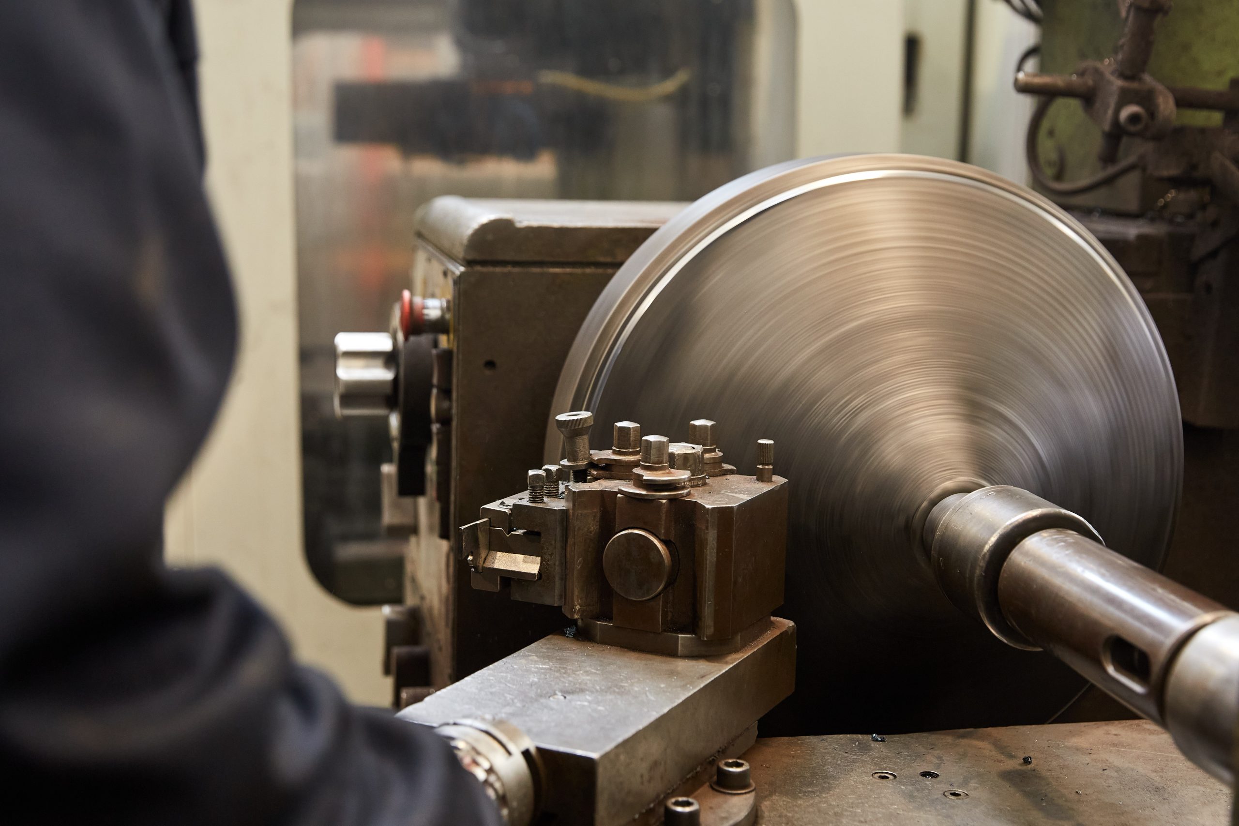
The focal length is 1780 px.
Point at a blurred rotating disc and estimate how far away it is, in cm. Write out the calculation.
Location: (895, 403)
Edges: (716, 190), (1078, 691)
Apparent size = √((1078 − 716)² + (691 − 190)²) = 618 px
Actual size ≈ 45.0 cm
Depth = focal length × actual size ÷ apparent size = 1780 × 45.0 ÷ 618 = 129.6 cm
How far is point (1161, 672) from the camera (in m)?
0.97
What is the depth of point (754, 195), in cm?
131.2
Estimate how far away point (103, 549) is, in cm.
75.4
